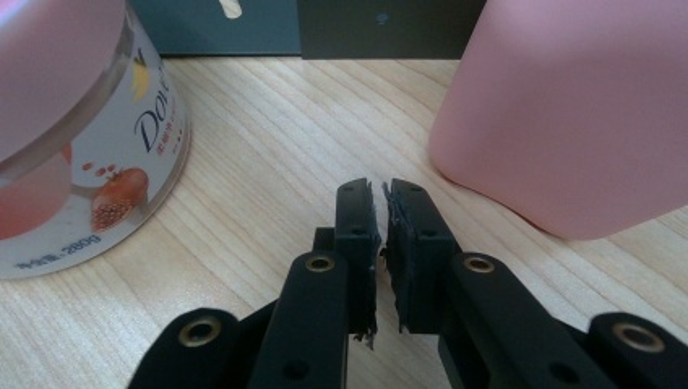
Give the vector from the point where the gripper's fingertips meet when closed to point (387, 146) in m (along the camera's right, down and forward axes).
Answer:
(0.008, -0.025, 0.023)

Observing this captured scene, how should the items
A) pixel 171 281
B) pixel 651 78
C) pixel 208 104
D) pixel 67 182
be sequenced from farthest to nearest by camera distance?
pixel 208 104 > pixel 171 281 > pixel 67 182 > pixel 651 78

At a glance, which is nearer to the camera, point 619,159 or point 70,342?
point 619,159

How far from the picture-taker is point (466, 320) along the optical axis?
0.203ft

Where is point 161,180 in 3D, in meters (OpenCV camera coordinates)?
(-0.059, -0.004, 0.114)

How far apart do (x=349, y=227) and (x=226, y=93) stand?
9.6 centimetres

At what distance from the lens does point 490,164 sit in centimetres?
10.6

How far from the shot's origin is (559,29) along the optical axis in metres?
0.066

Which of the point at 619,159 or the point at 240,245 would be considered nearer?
the point at 619,159

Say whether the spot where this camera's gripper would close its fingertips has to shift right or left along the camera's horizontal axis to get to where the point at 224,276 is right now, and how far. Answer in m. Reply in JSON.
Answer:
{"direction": "left", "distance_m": 0.047}

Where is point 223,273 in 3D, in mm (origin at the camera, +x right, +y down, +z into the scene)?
(-39, 26, 113)

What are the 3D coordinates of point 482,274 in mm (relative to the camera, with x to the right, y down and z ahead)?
(26, 15, 67)

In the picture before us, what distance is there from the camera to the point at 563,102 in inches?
2.99

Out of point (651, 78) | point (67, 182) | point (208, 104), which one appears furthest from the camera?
point (208, 104)

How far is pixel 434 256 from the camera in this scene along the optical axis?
2.91 inches

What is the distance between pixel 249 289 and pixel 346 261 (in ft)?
0.172

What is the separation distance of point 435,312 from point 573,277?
68 millimetres

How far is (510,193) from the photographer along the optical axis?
0.114m

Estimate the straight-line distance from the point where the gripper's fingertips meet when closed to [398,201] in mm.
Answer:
24

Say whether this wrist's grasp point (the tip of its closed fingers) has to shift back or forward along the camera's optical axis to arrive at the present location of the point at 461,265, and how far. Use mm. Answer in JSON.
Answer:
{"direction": "back", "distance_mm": 43}

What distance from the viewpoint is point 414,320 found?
0.078 meters

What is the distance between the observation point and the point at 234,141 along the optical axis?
0.440 ft

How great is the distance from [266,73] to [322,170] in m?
0.053

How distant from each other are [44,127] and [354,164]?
0.290 ft

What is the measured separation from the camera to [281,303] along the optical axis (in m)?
0.060
